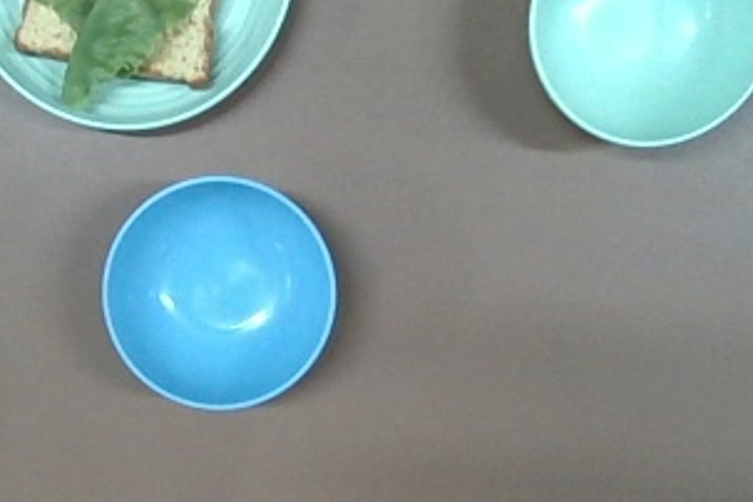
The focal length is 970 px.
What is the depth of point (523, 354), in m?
0.61
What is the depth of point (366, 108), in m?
0.58
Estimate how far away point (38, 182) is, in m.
0.60
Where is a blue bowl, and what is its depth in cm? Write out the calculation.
Position in the image: (219, 294)
Endpoints: (103, 293), (336, 293)
Span in pixels = 336 - 103 = 233 px
Actual span ≈ 13.7 cm
Distance from the camera = focal length * actual span / span in pixels = 970 * 13.7 / 233 = 57.0 cm
